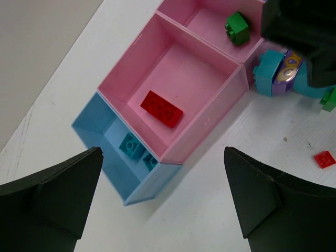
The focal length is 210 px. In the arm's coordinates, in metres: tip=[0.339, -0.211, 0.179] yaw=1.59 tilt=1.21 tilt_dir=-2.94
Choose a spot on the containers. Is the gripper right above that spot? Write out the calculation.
Containers: at (206, 125)
Going straight down, the gripper lands at: (217, 168)
Offset right in the image ≈ -0.002 m
Offset up in the image ≈ 0.054 m
Image right, in the arm's axes = (cos(yaw), sin(yaw)) = (cos(1.59), sin(1.59)) = (-0.019, 1.000)
Image up, in the arm's axes = (-sin(yaw), cos(yaw)) = (-1.000, -0.019)
Move = offset right × image right + offset up × image up = -0.002 × (-0.019, 1.000) + 0.054 × (-1.000, -0.019) = (-0.054, -0.003) m
New position = tip + move = (0.339, -0.211) + (-0.054, -0.003) = (0.285, -0.214) m
Distance to move = √((-0.054)² + (-0.003)²) = 0.054 m
Lined up (within 0.02 m)? 0.054 ≥ 0.02, so no
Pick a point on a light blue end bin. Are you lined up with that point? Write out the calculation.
Light blue end bin: at (113, 132)
Going straight down, the gripper lands at: (217, 168)
Offset right in the image ≈ -0.186 m
Offset up in the image ≈ 0.075 m
Image right, in the arm's axes = (cos(yaw), sin(yaw)) = (cos(1.59), sin(1.59)) = (-0.019, 1.000)
Image up, in the arm's axes = (-sin(yaw), cos(yaw)) = (-1.000, -0.019)
Move = offset right × image right + offset up × image up = -0.186 × (-0.019, 1.000) + 0.075 × (-1.000, -0.019) = (-0.071, -0.187) m
New position = tip + move = (0.339, -0.211) + (-0.071, -0.187) = (0.268, -0.398) m
Distance to move = √((-0.071)² + (-0.187)²) = 0.200 m
Lined up (within 0.02 m)? 0.200 ≥ 0.02, so no
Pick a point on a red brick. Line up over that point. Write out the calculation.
Red brick: at (162, 108)
Going straight down, the gripper lands at: (217, 168)
Offset right in the image ≈ -0.073 m
Offset up in the image ≈ 0.093 m
Image right, in the arm's axes = (cos(yaw), sin(yaw)) = (cos(1.59), sin(1.59)) = (-0.019, 1.000)
Image up, in the arm's axes = (-sin(yaw), cos(yaw)) = (-1.000, -0.019)
Move = offset right × image right + offset up × image up = -0.073 × (-0.019, 1.000) + 0.093 × (-1.000, -0.019) = (-0.092, -0.075) m
New position = tip + move = (0.339, -0.211) + (-0.092, -0.075) = (0.247, -0.286) m
Distance to move = √((-0.092)² + (-0.075)²) = 0.119 m
Lined up before moving (within 0.02 m)? 0.119 ≥ 0.02, so no
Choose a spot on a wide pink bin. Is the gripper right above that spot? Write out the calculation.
Wide pink bin: at (178, 69)
Going straight down, the gripper lands at: (217, 168)
Offset right in the image ≈ -0.049 m
Offset up in the image ≈ 0.167 m
Image right, in the arm's axes = (cos(yaw), sin(yaw)) = (cos(1.59), sin(1.59)) = (-0.019, 1.000)
Image up, in the arm's axes = (-sin(yaw), cos(yaw)) = (-1.000, -0.019)
Move = offset right × image right + offset up × image up = -0.049 × (-0.019, 1.000) + 0.167 × (-1.000, -0.019) = (-0.166, -0.052) m
New position = tip + move = (0.339, -0.211) + (-0.166, -0.052) = (0.173, -0.263) m
Distance to move = √((-0.166)² + (-0.052)²) = 0.174 m
Lined up (within 0.02 m)? 0.174 ≥ 0.02, so no
